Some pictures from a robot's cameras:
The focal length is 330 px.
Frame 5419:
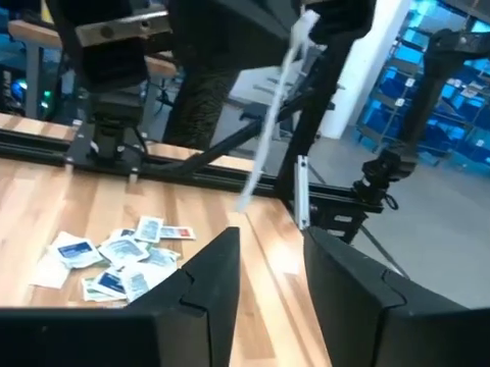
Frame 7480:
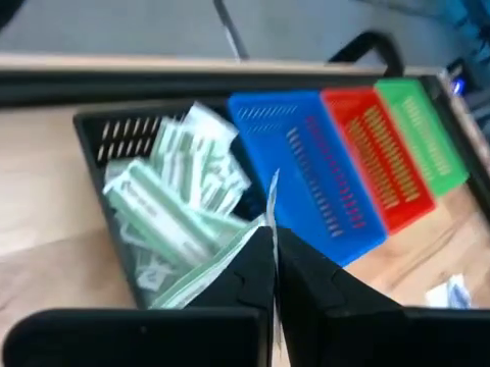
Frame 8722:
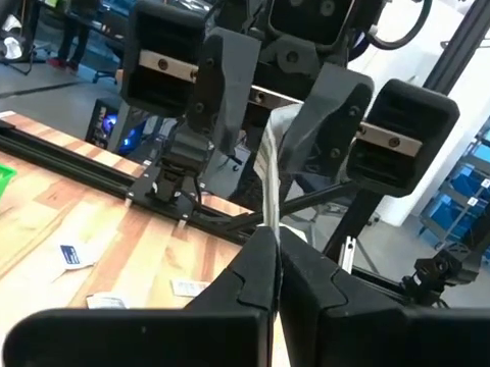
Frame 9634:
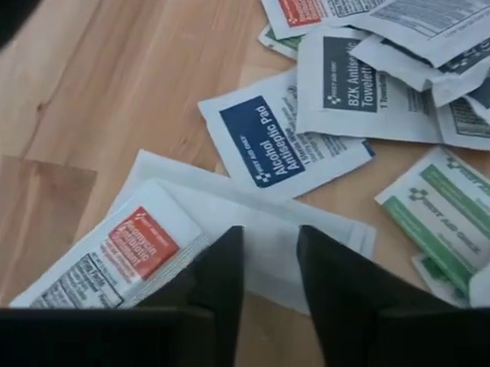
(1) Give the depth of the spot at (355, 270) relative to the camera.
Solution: about 0.07 meters
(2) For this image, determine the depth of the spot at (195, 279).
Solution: about 0.07 meters
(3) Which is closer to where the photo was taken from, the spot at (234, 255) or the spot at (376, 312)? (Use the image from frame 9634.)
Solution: the spot at (376, 312)
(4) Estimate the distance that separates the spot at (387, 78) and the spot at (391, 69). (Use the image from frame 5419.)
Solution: about 0.12 meters
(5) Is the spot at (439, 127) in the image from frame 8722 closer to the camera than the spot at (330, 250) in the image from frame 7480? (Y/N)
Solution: Y
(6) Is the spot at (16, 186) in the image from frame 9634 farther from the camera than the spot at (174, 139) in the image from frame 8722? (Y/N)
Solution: N
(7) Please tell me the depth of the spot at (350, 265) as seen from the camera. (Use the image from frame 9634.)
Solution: about 0.08 meters
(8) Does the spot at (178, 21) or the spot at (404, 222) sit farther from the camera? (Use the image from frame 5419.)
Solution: the spot at (404, 222)
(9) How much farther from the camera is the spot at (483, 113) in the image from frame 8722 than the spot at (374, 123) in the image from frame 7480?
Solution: 3.10 meters
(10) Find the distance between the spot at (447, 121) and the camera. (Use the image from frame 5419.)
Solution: about 4.72 meters
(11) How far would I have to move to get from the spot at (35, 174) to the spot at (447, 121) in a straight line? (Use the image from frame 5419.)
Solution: about 5.37 meters
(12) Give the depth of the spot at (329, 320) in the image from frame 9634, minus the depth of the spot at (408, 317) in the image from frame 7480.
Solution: 0.05 meters
